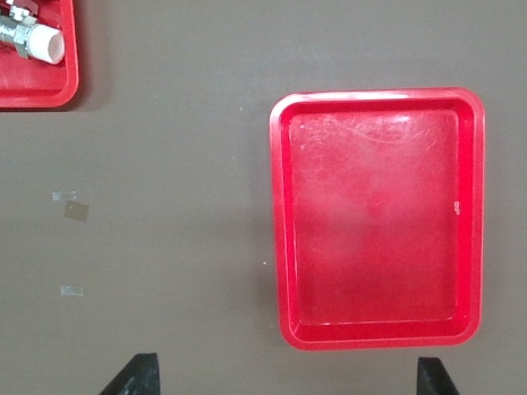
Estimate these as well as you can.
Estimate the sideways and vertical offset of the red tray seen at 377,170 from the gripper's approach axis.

You'd move 3.5in to the right and 2.3in up.

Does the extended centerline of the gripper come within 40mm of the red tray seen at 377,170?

nope

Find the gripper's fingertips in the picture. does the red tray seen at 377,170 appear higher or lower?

In the picture, the red tray seen at 377,170 appears higher than the gripper's fingertips.

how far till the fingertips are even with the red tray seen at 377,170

16.6in ahead.

